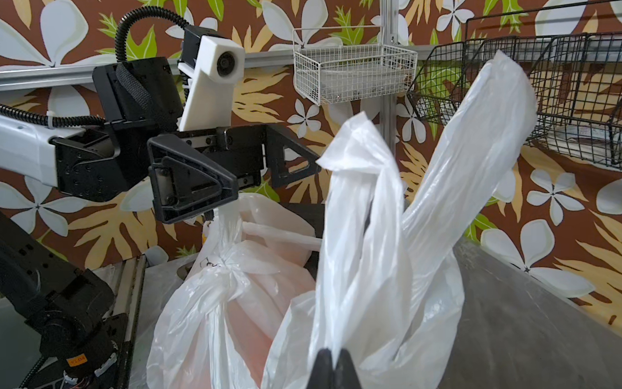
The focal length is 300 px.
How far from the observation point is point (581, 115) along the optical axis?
1.458ft

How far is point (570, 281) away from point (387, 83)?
52.4 cm

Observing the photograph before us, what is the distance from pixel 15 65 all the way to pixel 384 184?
0.753m

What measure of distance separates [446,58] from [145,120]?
1.999 ft

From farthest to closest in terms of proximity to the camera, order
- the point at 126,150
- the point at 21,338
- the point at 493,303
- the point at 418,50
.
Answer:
the point at 418,50, the point at 21,338, the point at 493,303, the point at 126,150

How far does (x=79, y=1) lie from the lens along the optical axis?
1.888ft

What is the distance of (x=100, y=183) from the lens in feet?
1.109

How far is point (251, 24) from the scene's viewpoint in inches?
27.30

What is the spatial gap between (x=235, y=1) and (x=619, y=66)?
2.278ft

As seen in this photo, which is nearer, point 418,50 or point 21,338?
point 21,338

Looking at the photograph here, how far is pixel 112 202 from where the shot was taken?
715mm

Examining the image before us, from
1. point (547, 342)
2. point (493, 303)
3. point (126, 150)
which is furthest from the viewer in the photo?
point (493, 303)

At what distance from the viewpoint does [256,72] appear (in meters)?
0.732

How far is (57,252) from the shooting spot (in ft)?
2.320

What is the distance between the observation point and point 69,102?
2.031 ft

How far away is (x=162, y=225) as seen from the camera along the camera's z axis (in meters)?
0.775

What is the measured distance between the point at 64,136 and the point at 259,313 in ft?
0.939

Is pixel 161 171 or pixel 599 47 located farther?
pixel 599 47

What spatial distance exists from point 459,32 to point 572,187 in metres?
0.364

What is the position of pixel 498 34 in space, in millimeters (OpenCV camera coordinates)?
(354, -280, 539)

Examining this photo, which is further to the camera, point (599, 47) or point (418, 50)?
point (418, 50)

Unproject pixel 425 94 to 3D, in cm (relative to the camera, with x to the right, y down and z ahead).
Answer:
(29.5, -23.8, 74.9)

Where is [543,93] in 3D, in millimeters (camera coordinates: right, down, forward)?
(403, -162, 489)
